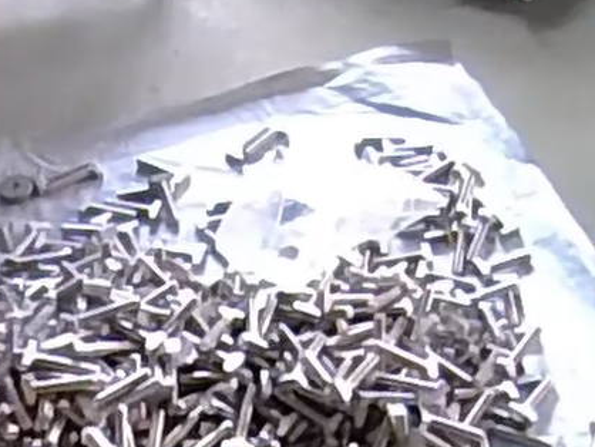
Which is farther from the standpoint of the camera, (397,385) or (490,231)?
(490,231)

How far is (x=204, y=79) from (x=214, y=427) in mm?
464

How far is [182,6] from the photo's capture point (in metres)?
1.19

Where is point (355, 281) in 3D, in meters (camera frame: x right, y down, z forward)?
(0.049, 0.048, 0.846)

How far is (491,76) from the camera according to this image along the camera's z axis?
110.5 centimetres

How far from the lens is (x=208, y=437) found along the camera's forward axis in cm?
73.4

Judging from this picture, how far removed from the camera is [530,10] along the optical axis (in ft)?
3.85

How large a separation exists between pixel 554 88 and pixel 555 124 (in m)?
0.05

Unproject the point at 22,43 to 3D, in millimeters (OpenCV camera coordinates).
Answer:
(-307, -202, 1137)

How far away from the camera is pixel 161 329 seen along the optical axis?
78.2 centimetres

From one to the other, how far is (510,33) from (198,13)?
36.5 centimetres

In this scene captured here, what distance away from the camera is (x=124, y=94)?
1067mm

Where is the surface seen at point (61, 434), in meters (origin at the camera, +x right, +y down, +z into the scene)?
(-0.162, 0.145, 0.718)

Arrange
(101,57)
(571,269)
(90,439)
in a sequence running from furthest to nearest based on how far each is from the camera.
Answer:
(101,57) → (571,269) → (90,439)

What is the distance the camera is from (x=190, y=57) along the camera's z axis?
1118mm

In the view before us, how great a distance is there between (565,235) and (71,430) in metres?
0.47

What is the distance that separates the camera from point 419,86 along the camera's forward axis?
105.0 cm

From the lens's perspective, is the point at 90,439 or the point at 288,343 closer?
the point at 90,439

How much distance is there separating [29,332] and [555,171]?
552 mm

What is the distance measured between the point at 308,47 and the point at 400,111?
156 mm

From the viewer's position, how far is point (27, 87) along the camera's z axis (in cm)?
108.7

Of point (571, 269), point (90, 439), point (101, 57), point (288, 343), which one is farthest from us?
point (101, 57)

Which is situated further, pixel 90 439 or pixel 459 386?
pixel 459 386
